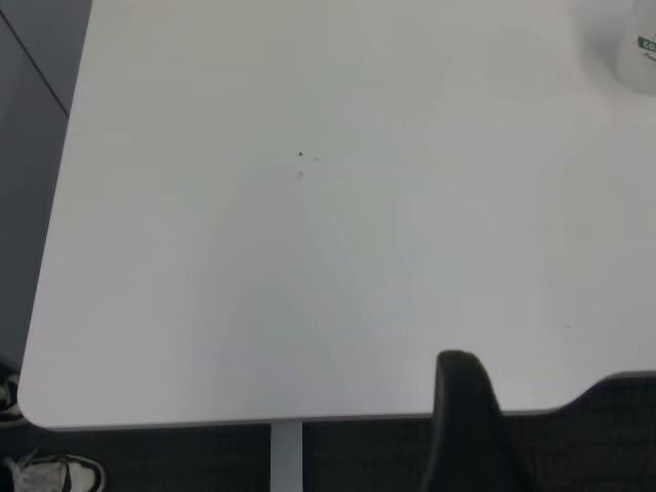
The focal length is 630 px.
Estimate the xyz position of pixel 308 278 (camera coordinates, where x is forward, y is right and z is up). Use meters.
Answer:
(0.508, -0.022, -0.020)

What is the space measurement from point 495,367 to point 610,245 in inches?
5.64

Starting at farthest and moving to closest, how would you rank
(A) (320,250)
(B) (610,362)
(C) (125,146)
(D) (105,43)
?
(D) (105,43), (C) (125,146), (A) (320,250), (B) (610,362)

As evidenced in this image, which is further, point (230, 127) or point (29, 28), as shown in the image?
point (29, 28)

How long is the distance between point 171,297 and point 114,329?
5.0cm

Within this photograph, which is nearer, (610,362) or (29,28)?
(610,362)

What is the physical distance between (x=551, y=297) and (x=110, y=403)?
346mm

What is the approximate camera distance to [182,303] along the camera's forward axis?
19.88 inches

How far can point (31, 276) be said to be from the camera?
3.502 ft

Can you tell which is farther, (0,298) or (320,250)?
(0,298)

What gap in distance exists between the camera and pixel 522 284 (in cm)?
49.7

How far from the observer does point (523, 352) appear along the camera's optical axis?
472 millimetres

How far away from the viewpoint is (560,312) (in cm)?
48.5

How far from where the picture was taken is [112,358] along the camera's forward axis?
488 millimetres

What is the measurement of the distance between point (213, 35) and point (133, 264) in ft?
0.856

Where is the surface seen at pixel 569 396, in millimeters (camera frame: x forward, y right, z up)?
(457, 169, -103)

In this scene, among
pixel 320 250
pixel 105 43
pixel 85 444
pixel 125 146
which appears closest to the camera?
pixel 320 250

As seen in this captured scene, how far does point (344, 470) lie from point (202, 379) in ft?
2.824

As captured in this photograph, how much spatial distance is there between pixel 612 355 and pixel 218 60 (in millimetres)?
443

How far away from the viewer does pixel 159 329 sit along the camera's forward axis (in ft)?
1.627

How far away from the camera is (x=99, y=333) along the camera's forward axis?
1.634 feet

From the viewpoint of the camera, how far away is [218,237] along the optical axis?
1.741 ft

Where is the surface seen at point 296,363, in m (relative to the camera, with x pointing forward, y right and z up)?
(0.477, -0.029, -0.084)
